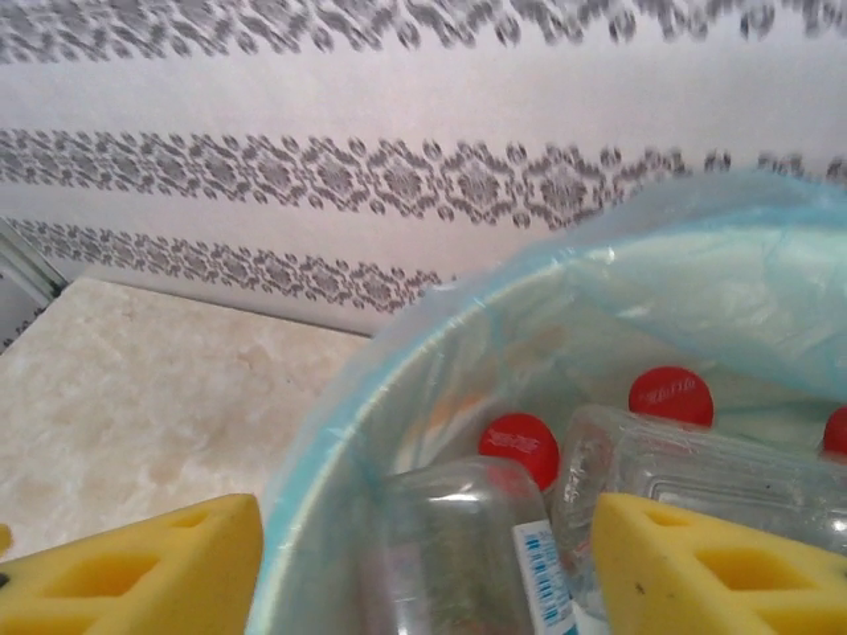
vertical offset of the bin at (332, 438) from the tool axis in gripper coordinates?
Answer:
2.6 cm down
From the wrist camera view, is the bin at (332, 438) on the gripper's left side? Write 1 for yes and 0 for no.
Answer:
1
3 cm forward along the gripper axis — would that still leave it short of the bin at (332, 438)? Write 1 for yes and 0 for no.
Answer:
1
